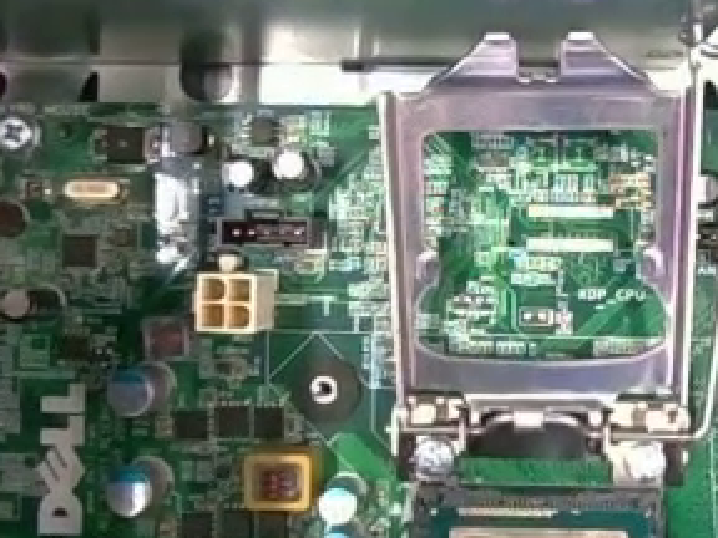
1. How far do you reckon the green board at (63, 337) is from the spot at (317, 88)?
1. 4 cm
2. 2 cm
3. 6 cm
4. 11 cm
3
2. Tell me the distance between the camera and the green board at (63, 337).
1. 26 cm
2. 18 cm
3. 13 cm
4. 9 cm
2
3. The spot at (317, 88) — depth?
1. 34 cm
2. 66 cm
3. 125 cm
4. 18 cm
4
4. What is the depth value of the spot at (110, 519)?
1. 30 cm
2. 7 cm
3. 11 cm
4. 18 cm
4
5. Find the distance between the spot at (248, 481) and the camera.
1. 9 cm
2. 17 cm
2
6. Find the depth of the spot at (258, 486).
1. 2 cm
2. 8 cm
3. 4 cm
4. 17 cm
4
7. For the log: distance between the spot at (105, 31) and the spot at (110, 519)?
1. 8 cm
2. 15 cm
3. 5 cm
4. 3 cm
1
